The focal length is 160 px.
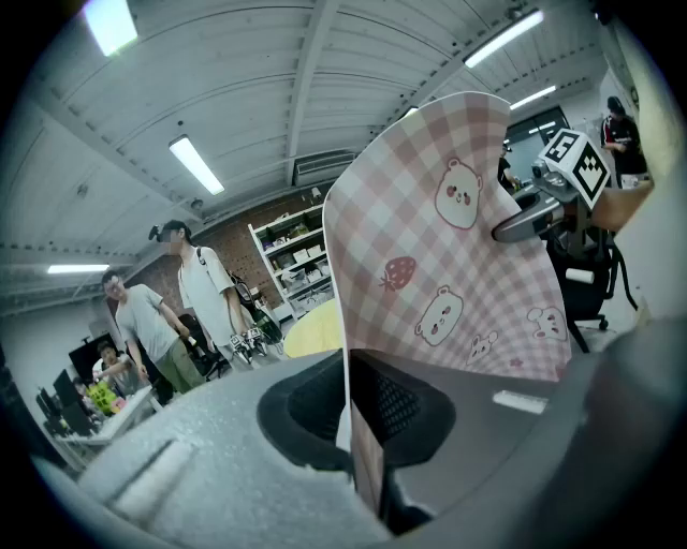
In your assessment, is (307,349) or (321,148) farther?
(321,148)

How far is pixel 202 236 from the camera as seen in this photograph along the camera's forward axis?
2.73 meters

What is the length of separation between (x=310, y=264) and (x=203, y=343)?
7.916 feet

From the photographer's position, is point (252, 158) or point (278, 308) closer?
point (252, 158)

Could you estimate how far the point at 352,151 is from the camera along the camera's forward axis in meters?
3.08

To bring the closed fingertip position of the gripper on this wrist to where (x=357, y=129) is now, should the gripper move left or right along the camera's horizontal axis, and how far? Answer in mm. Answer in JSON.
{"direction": "right", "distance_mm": 207}

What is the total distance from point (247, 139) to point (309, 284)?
249.5cm

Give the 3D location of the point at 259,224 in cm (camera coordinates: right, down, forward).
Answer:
(-186.9, -99.9, 316.8)

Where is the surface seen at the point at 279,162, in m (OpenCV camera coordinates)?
(-1.064, -1.739, 2.198)

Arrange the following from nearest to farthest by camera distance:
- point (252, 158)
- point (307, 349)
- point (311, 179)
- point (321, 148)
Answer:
point (307, 349) → point (252, 158) → point (321, 148) → point (311, 179)

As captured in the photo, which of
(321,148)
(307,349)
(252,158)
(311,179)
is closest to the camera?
(307,349)

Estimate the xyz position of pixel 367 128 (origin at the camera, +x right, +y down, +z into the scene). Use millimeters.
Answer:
(403, -2711, 2463)

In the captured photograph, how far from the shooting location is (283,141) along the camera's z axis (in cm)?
203.5

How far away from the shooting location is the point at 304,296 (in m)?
2.88

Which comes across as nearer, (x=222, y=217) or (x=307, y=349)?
(x=307, y=349)

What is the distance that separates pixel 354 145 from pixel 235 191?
8.486 ft

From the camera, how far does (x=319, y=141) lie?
2.41m

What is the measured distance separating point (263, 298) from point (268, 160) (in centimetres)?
256.8

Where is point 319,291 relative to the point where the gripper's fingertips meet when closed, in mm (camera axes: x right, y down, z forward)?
(-498, 314, 2794)

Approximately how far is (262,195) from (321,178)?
4.479 ft

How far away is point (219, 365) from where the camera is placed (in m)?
2.07

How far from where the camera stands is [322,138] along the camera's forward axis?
2374 millimetres

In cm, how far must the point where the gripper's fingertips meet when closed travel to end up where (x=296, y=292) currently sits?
286.7

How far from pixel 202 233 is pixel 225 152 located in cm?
195.5

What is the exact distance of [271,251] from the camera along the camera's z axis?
105.75 inches

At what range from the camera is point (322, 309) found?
1.05 metres

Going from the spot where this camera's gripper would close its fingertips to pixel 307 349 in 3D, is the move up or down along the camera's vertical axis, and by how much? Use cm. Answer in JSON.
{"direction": "down", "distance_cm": 30.3}
